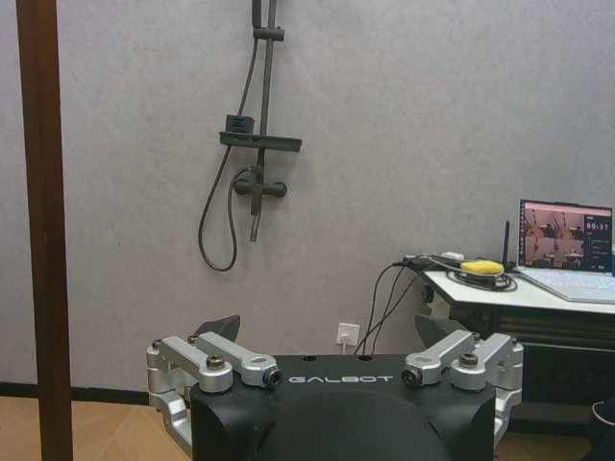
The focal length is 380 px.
Under 280 cm from the camera, the surface at x=99, y=31? Write 1 for yes and 0 for no.

1

Find the real distance, not the image one, between the surface at x=457, y=110 and the surface at x=133, y=191. (in centimeters) Digits only.

123

how far is the surface at x=565, y=76 from the surface at x=99, y=31 in real life
(in centimeters) Digits only.

166

What's the camera's distance to the surface at x=565, y=76? (in centimeters) Digits only.

136

distance from camera to the surface at x=133, y=191? (in centimeters) Digits only.

141

